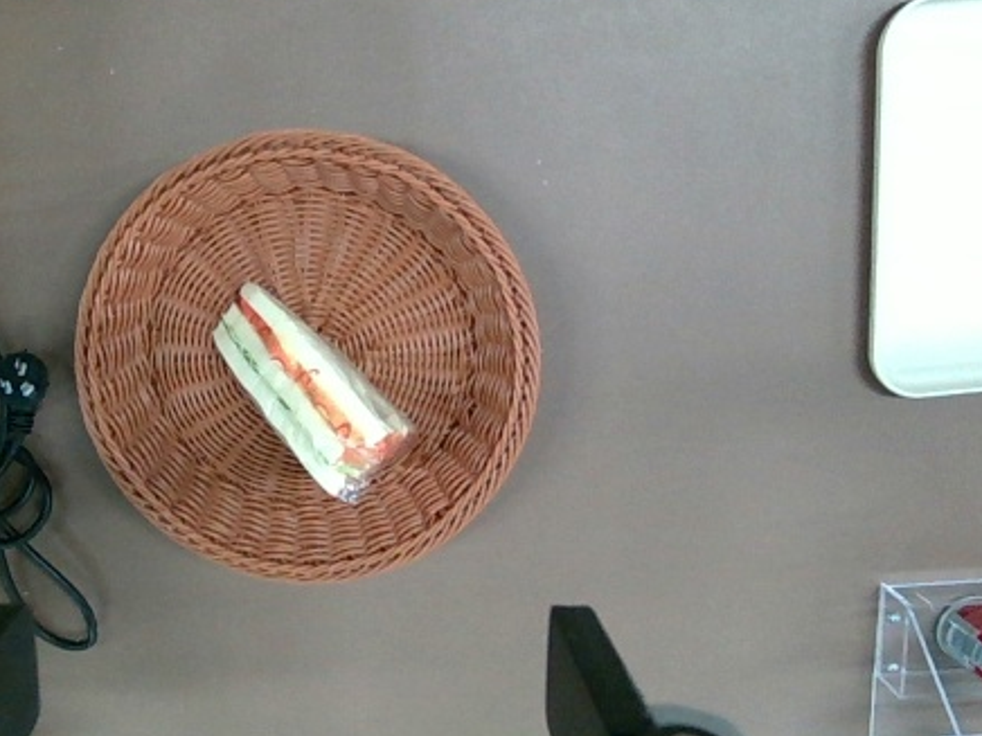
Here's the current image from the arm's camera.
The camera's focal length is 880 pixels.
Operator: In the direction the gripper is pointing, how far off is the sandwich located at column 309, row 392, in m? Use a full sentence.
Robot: Along where the gripper points, the separation between its tips and the sandwich located at column 309, row 392 is 0.344m.
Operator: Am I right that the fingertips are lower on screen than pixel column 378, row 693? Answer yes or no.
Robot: No.
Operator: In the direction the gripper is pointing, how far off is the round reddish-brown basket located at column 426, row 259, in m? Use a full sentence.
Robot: Along where the gripper points, the separation between its tips and the round reddish-brown basket located at column 426, row 259 is 0.422m.
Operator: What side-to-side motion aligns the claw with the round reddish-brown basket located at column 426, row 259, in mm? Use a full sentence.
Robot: The off-center distance of the round reddish-brown basket located at column 426, row 259 from the gripper centerline is 56mm to the right.
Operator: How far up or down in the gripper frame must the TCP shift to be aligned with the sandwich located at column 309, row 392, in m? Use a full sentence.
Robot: The TCP, moving up or down in the gripper frame to center on the sandwich located at column 309, row 392, needs to go 0.037m down.
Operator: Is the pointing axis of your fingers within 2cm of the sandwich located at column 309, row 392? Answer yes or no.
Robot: no
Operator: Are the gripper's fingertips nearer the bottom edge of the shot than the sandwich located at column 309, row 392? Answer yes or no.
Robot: Yes.
